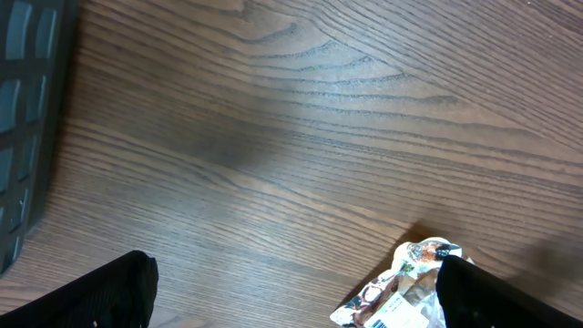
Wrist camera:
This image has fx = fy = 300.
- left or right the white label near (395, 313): right
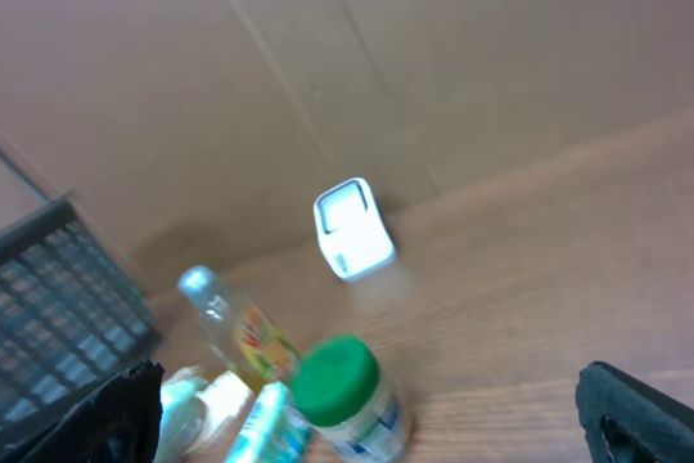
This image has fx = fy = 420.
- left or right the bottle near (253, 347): left
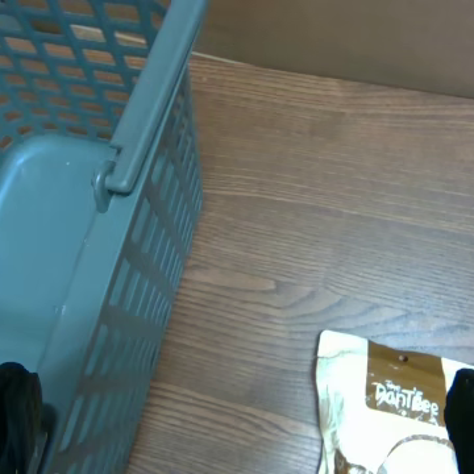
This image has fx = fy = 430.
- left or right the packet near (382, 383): right
